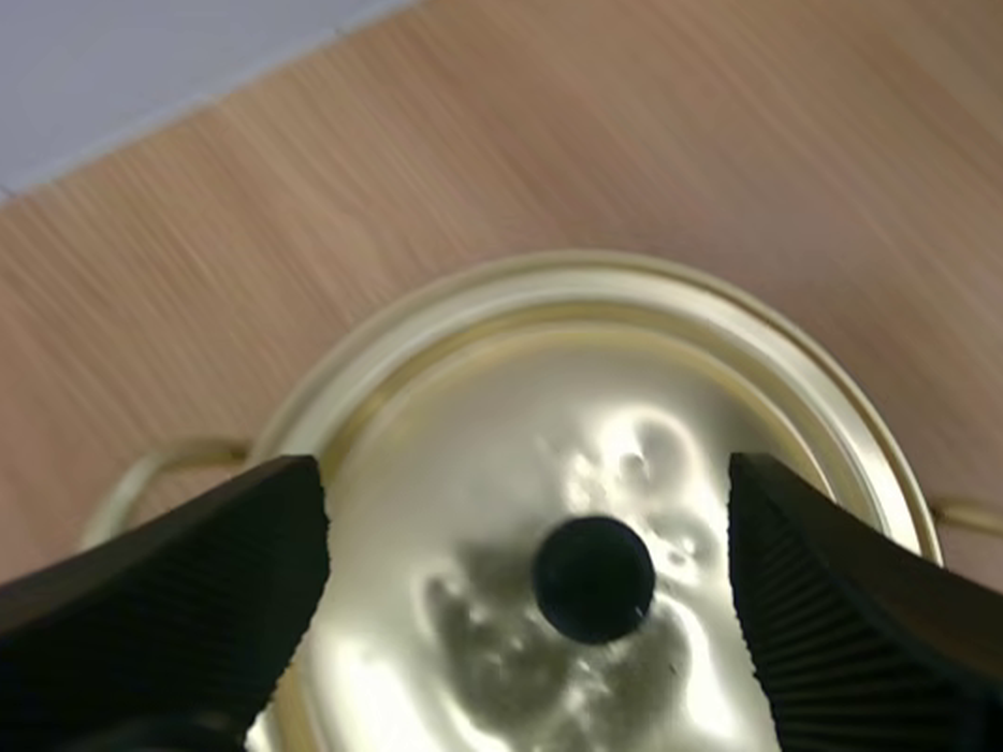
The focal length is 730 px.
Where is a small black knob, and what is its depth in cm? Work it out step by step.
Location: (592, 569)
Edge pixels: (574, 521), (613, 638)
Size in pixels = sqrt((613 - 574)^2 + (638 - 521)^2) = 123 px
Physical size ≈ 2.7 cm
Distance from the camera = focal length * physical size / size in pixels = 730 * 2.7 / 123 = 16.0 cm
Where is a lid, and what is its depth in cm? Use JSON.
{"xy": [524, 433], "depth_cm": 18.4}
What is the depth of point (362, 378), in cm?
18.3
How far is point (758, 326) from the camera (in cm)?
19.6
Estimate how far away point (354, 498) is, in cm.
17.7
